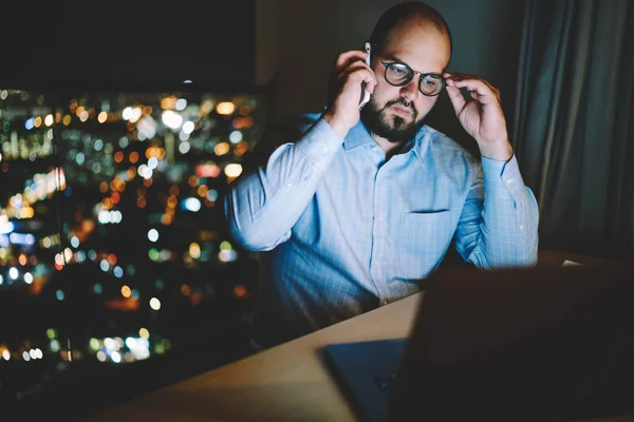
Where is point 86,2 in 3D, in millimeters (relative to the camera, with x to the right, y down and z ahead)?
(-1296, -1171, 2424)

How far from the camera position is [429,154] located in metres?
1.39

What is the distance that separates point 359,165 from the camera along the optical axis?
51.8 inches

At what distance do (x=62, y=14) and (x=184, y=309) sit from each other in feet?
8.15

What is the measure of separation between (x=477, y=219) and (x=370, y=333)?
2.27 feet

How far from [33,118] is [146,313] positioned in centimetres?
206

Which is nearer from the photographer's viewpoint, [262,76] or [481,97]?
[481,97]

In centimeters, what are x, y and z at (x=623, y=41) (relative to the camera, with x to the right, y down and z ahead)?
(103, -57, 144)

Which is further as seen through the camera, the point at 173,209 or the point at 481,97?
the point at 173,209

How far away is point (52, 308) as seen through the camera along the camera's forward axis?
2863mm

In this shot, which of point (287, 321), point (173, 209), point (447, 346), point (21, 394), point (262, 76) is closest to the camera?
point (447, 346)

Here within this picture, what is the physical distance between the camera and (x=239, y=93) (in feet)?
9.11

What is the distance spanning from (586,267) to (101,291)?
4310 mm

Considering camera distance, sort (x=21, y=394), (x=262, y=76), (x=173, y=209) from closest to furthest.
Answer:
(x=21, y=394)
(x=262, y=76)
(x=173, y=209)

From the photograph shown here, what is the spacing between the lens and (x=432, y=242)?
4.36 feet

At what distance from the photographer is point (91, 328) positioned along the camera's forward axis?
3611 millimetres

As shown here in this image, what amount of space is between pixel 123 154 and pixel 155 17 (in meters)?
1.76

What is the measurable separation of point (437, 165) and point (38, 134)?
2465mm

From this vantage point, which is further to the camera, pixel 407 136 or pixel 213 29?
pixel 213 29

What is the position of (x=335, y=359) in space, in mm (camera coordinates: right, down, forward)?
(32, 260, 757)

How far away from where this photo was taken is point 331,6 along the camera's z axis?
2.24 m

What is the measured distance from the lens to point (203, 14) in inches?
112

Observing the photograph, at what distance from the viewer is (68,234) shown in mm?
2342
